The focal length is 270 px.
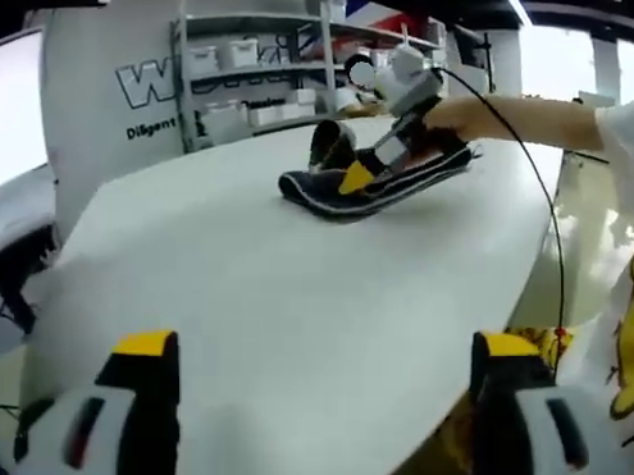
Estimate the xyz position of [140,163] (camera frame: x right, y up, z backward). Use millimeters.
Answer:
(-1738, 668, -2136)

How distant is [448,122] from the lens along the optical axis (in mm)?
272

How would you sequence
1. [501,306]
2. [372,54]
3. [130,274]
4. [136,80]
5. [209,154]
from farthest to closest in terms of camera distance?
[372,54] → [136,80] → [209,154] → [130,274] → [501,306]

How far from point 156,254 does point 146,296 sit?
91mm

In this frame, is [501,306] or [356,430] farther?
[501,306]

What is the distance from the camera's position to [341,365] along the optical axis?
158mm

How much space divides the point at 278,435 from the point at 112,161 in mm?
2752

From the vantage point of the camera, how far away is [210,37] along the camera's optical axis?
205.8 centimetres

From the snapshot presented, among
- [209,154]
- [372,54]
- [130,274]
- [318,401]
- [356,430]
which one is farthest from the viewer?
[372,54]

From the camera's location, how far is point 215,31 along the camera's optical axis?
2.007 meters

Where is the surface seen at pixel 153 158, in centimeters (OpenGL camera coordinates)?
(-163.4, 73.3, -221.5)

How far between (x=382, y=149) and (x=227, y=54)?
2241mm

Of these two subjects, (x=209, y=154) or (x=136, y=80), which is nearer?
(x=209, y=154)

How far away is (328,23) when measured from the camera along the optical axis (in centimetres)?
217.9

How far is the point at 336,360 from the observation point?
0.531 ft

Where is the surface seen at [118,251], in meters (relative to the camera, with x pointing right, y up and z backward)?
(-0.300, -0.028, -0.325)

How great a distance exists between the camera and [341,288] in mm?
225

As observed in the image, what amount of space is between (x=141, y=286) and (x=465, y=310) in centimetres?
31.4

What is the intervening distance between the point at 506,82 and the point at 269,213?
6.856m

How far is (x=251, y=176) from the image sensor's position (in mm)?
575

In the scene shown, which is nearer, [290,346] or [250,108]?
[290,346]

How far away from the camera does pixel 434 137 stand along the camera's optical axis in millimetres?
299

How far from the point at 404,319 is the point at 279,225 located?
0.208 metres
